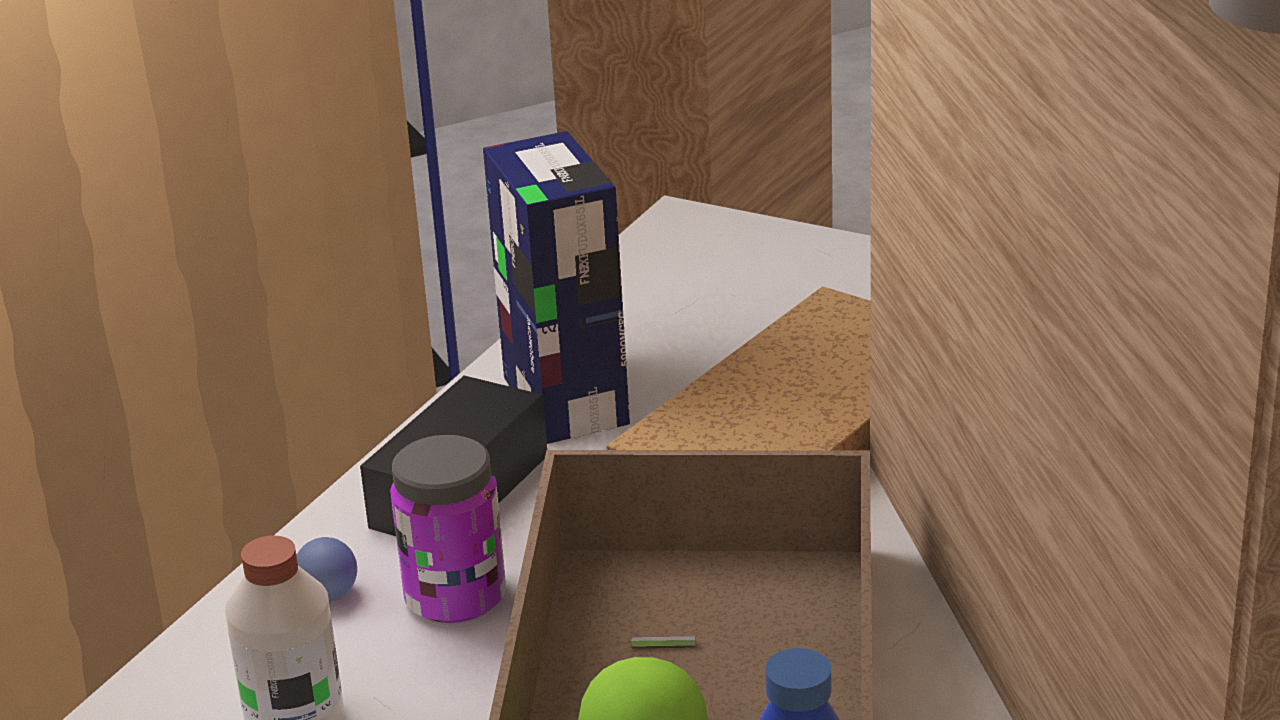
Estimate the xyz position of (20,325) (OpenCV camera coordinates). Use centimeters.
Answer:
(-43.9, -2.4, 161.6)

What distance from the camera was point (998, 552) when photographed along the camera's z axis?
1268 millimetres

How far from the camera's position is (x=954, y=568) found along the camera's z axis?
1.36 m

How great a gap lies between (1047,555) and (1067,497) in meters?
0.06

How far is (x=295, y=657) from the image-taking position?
1266 millimetres

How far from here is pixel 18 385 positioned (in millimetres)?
1627

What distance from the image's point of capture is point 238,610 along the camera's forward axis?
4.146 ft

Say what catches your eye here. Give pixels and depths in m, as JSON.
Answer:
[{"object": "box", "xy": [558, 282], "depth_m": 1.507}]

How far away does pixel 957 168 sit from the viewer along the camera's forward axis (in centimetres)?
123.9

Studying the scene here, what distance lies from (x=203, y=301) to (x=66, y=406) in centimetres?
16.4

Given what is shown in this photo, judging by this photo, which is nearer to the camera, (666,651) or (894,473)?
(666,651)

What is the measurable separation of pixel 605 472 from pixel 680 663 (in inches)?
5.48

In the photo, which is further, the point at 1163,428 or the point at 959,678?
the point at 959,678

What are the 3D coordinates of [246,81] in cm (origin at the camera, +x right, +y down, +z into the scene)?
(-30.9, -21.9, 178.9)

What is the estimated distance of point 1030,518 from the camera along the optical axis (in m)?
1.20

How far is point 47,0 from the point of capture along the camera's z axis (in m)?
1.57

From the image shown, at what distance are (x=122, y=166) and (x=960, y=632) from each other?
2.371ft

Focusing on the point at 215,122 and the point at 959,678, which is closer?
the point at 959,678
